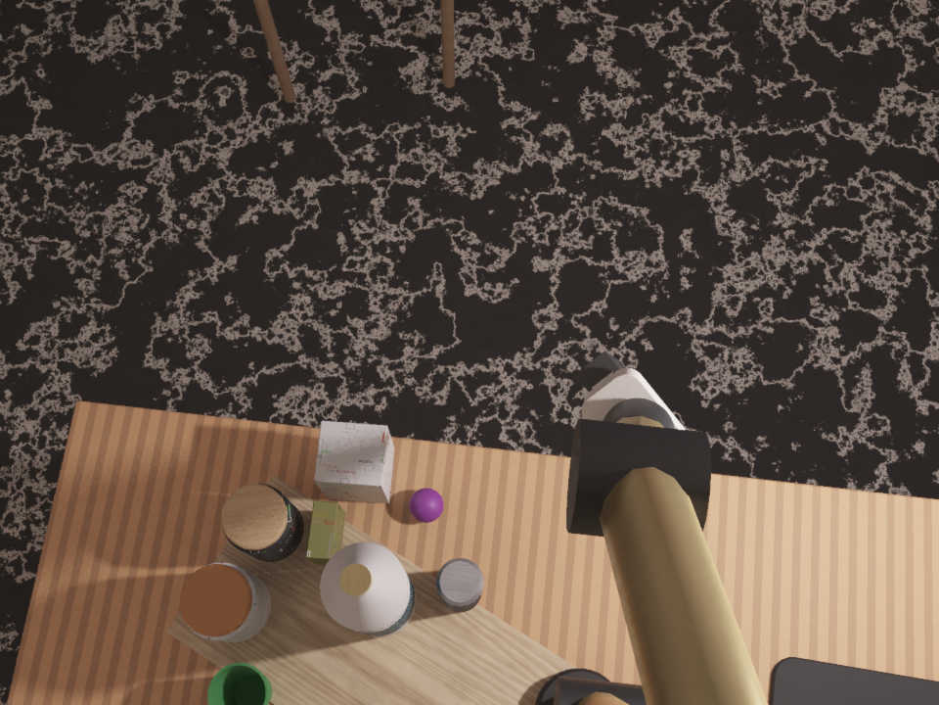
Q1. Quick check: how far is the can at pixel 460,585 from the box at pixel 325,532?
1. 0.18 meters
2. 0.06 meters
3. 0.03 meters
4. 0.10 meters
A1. 1

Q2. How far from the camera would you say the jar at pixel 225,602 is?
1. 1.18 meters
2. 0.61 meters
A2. 1

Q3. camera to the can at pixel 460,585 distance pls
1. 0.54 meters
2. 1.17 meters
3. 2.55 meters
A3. 2

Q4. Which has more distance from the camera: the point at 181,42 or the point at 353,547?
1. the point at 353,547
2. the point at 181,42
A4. 2

